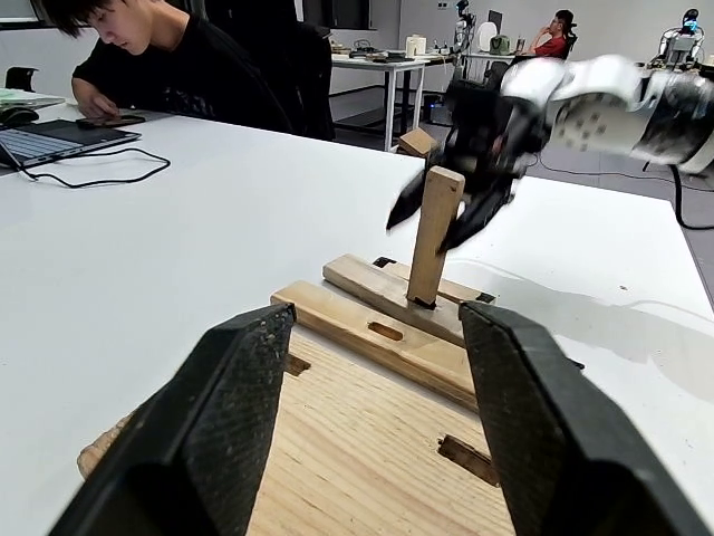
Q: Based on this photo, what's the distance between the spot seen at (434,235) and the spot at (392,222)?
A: 2.6 inches.
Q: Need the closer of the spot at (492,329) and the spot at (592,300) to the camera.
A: The spot at (492,329).
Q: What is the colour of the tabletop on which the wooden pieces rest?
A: The tabletop is white.
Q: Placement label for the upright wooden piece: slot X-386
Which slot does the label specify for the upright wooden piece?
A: Slot X-386.
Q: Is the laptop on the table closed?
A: No, it is open.
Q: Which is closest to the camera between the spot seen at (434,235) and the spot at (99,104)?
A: The spot seen at (434,235).
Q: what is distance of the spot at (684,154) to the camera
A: 10.6 inches.
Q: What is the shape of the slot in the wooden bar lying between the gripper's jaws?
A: An elongated oval.
